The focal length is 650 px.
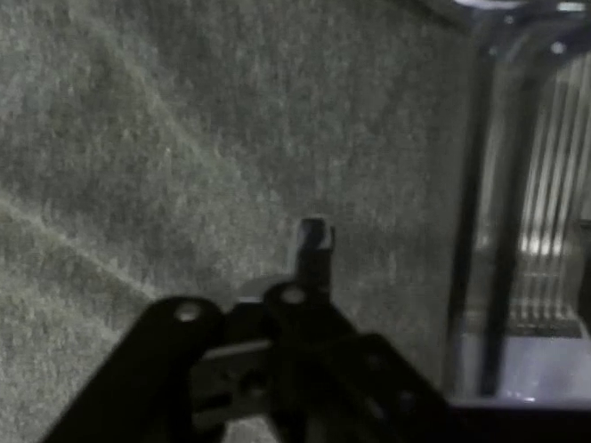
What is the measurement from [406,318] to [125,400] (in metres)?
0.14

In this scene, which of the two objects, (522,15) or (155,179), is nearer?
(522,15)

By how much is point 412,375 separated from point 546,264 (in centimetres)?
11.5

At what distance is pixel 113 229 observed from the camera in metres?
0.21

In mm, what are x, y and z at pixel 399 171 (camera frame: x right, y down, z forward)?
(32, -15, 198)

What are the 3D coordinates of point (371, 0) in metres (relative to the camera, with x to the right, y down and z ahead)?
(0.021, -0.061, 0.176)

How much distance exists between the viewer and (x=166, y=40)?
0.600ft

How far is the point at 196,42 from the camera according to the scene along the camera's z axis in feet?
0.60

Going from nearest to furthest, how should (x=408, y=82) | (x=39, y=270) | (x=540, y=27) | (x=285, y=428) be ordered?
(x=285, y=428) < (x=540, y=27) < (x=408, y=82) < (x=39, y=270)

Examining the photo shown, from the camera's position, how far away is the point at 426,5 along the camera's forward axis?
17.7cm

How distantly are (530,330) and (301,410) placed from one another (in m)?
0.11

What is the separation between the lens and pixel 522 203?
0.18 m

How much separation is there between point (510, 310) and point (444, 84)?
7.1 cm

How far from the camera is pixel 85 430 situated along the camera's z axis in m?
0.09

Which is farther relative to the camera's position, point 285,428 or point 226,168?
point 226,168

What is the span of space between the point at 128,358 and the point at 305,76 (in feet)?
0.35

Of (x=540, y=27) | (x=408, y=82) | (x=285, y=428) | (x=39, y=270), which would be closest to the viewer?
(x=285, y=428)

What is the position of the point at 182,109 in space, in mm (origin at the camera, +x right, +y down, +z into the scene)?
(-33, -33, 191)

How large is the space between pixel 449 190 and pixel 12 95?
13.0 cm

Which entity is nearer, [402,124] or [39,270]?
[402,124]

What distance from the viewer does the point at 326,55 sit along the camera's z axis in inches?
7.21

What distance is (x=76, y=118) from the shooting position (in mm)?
194

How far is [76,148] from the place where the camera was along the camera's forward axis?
19.8cm
